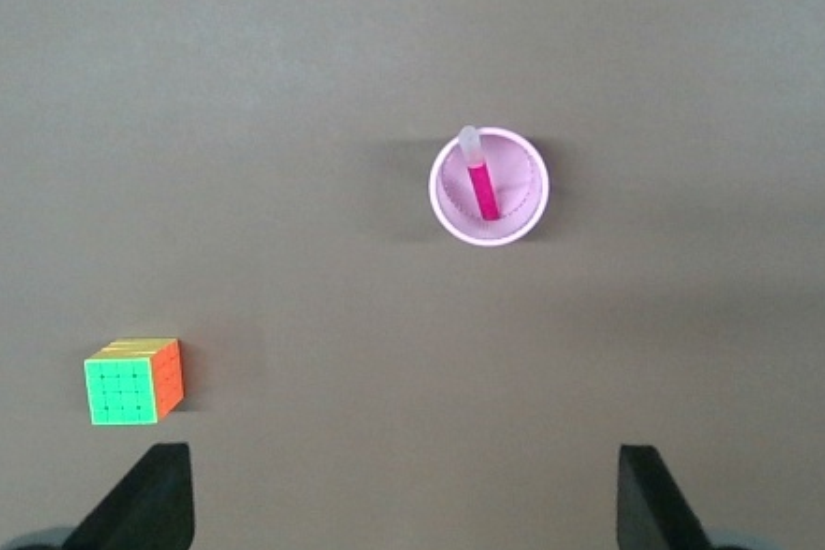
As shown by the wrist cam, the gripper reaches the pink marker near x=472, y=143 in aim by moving up.
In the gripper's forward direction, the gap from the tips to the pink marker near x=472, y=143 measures 0.373 m.
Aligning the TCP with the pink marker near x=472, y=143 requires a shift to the right.
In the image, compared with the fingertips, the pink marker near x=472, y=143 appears higher.
